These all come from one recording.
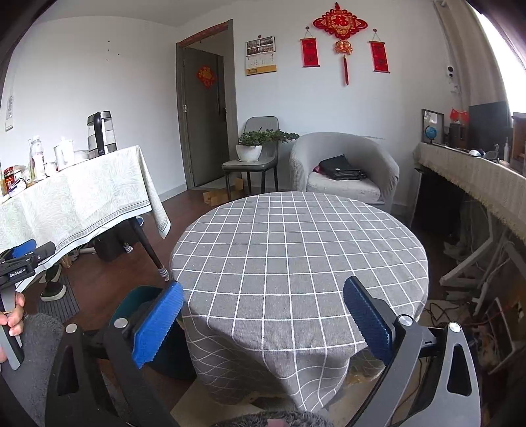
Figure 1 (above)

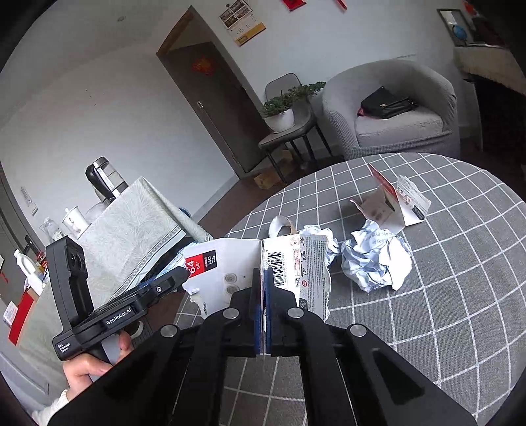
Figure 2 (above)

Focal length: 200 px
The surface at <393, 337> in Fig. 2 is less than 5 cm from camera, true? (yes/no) no
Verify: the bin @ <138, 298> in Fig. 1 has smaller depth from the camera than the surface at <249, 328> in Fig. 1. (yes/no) no
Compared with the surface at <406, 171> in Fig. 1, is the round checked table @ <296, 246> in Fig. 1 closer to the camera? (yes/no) yes
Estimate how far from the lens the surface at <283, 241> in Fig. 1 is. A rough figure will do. From the lens, the surface at <283, 241> in Fig. 1 is about 36 cm away.
